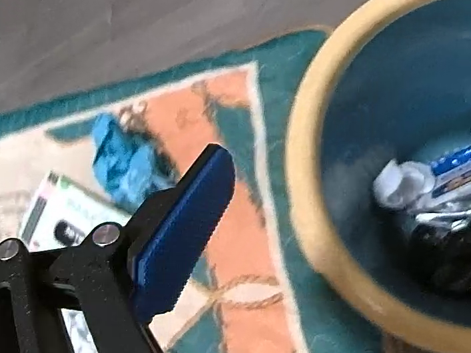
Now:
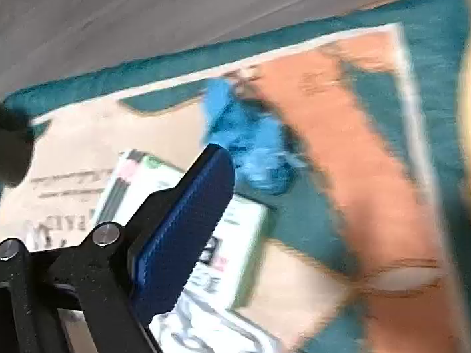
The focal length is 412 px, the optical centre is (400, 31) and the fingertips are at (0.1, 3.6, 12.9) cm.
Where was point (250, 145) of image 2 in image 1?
[125, 168]
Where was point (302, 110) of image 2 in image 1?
[177, 140]
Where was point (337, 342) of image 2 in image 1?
[200, 344]
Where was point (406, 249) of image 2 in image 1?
[251, 266]
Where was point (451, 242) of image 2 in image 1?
[285, 261]
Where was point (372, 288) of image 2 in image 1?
[226, 299]
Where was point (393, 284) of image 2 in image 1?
[242, 297]
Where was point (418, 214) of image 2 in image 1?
[260, 235]
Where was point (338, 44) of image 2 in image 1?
[205, 82]
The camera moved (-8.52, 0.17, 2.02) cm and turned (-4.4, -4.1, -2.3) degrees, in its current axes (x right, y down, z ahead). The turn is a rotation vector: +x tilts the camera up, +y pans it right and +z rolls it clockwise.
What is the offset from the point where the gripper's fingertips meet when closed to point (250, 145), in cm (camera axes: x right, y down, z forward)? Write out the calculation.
Same point in image 1: (125, 168)
Lens distortion: too large to triangulate
Depth ≈ 22.1 cm
Right of the camera ≈ -8.7 cm
Down from the camera ≈ 6.6 cm
Offset = (right, down, depth) - fingertips = (-8.7, 6.6, 22.1) - (0.1, 3.6, 12.9) = (-8.8, 3.0, 9.2) cm
Between the fingers? no
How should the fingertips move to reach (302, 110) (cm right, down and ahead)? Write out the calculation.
Same point in image 1: (177, 140)
Lens distortion: too large to triangulate
Depth ≈ 26.2 cm
Right of the camera ≈ -6.4 cm
Down from the camera ≈ 5.2 cm
Offset = (right, down, depth) - fingertips = (-6.4, 5.2, 26.2) - (0.1, 3.6, 12.9) = (-6.5, 1.6, 13.3) cm
Between the fingers? no
